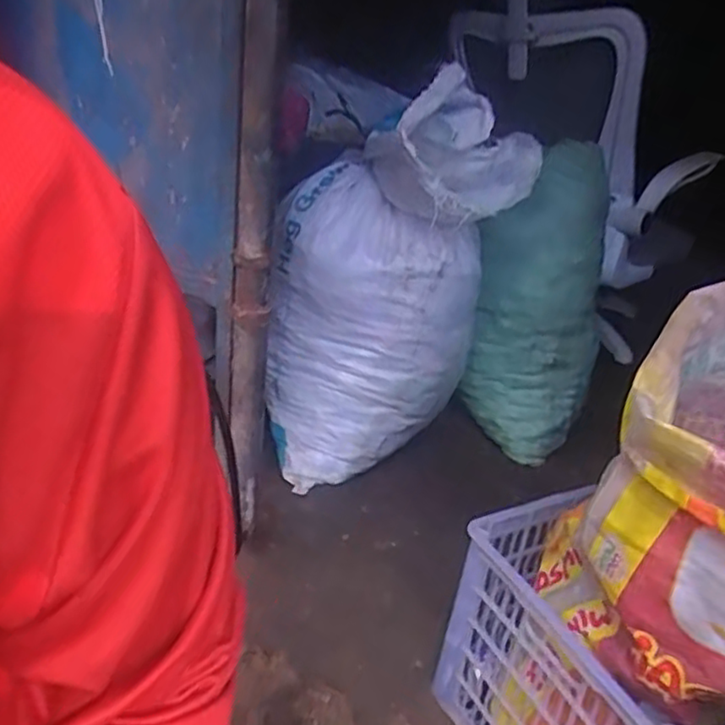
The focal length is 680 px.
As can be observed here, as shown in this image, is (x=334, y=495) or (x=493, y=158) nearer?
(x=493, y=158)

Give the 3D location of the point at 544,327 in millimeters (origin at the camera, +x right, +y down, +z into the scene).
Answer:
(328, -63, 1218)

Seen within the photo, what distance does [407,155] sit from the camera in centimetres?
86.3

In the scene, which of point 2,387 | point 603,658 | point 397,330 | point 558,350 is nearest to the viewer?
point 2,387

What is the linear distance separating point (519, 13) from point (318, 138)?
377 millimetres

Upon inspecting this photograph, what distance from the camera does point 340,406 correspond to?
3.730 ft

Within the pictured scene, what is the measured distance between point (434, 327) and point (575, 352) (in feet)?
1.089

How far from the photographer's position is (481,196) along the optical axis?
1063 mm

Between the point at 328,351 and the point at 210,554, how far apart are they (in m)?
0.838

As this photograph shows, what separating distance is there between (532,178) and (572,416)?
53.0 cm

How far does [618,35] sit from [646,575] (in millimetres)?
771

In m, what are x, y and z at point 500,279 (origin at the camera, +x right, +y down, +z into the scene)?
(0.246, -0.148, 1.202)

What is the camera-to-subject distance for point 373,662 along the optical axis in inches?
36.01

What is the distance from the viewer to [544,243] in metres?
1.144

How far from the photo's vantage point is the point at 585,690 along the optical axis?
62.6 centimetres

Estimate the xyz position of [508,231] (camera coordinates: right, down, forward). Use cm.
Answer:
(24.9, -22.3, 115.2)

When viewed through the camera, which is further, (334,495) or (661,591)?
(334,495)

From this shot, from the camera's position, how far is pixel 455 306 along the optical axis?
3.665ft

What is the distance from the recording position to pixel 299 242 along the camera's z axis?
1.023 metres

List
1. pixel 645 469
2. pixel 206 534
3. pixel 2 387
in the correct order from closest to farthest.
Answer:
pixel 2 387, pixel 206 534, pixel 645 469

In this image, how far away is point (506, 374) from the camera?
1.311 meters

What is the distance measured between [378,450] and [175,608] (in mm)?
954

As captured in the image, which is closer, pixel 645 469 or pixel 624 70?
pixel 645 469
